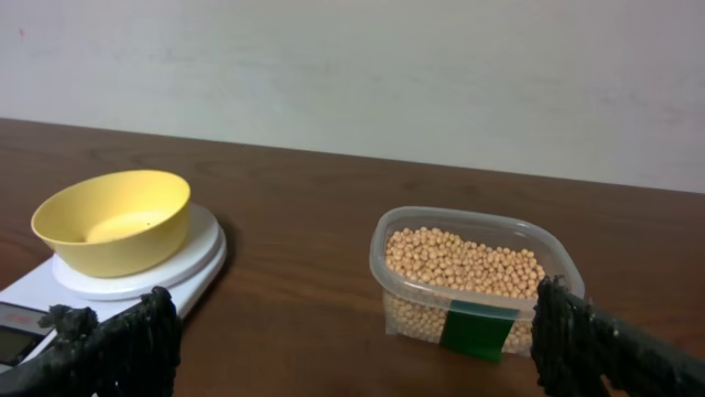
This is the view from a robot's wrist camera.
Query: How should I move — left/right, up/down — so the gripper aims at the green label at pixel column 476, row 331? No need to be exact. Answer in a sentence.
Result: The offset is 9 centimeters to the right and 13 centimeters down.
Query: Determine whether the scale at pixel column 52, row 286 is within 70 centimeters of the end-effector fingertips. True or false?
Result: True.
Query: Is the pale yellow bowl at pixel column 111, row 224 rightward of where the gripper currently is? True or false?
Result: False.
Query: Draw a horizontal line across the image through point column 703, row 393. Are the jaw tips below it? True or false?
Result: False.
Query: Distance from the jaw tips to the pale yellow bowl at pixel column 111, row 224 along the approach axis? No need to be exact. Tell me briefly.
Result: Around 23 centimeters forward.
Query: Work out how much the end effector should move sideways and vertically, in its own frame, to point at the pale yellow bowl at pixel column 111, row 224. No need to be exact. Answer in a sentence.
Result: The sideways and vertical offset from the gripper's axis to the pale yellow bowl at pixel column 111, row 224 is 23 centimeters to the left and 10 centimeters down.
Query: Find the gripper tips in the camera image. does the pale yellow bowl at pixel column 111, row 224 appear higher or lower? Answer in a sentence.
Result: In the camera image, the pale yellow bowl at pixel column 111, row 224 appears higher than the gripper tips.
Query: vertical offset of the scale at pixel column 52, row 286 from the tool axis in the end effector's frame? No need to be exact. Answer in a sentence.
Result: The TCP, moving up or down in gripper coordinates to center on the scale at pixel column 52, row 286, needs to go 12 centimeters down.
